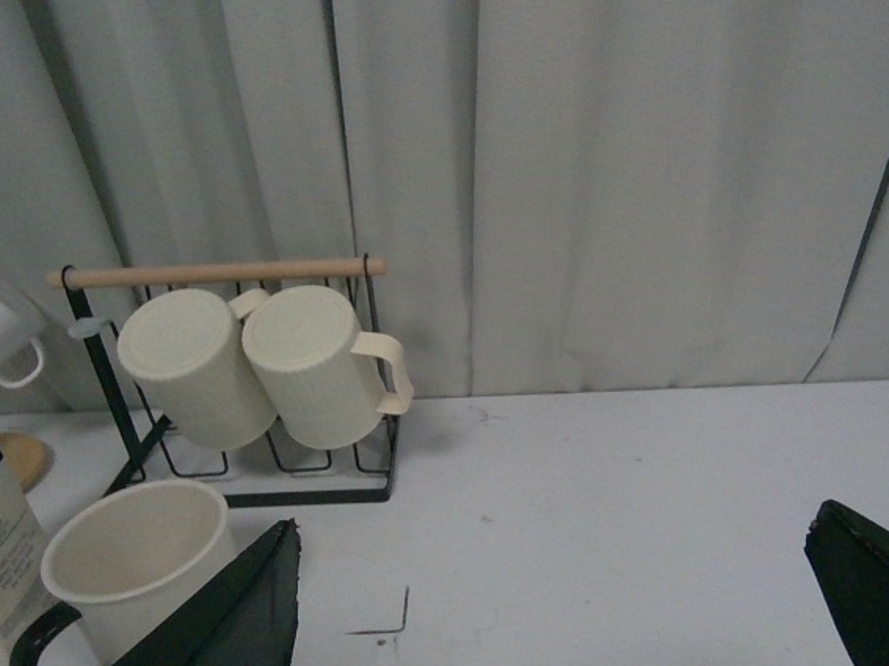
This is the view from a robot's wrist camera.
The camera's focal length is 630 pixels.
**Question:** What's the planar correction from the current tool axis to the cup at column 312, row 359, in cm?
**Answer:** In gripper coordinates, pointing the fingers straight at the cup at column 312, row 359 calls for a shift of 11.2 cm left and 11.2 cm down.

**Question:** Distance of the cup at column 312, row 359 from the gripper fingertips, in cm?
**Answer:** About 31.2 cm straight-line.

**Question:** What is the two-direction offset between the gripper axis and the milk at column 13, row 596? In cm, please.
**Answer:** It's 27.1 cm left and 20.9 cm down in the gripper's frame.

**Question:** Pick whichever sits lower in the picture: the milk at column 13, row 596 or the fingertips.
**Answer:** The milk at column 13, row 596 is lower in the picture.

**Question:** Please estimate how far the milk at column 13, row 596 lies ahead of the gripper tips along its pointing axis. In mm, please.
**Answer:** 165 mm more.

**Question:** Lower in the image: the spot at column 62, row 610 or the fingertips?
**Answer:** In the image, the spot at column 62, row 610 appears lower than the fingertips.

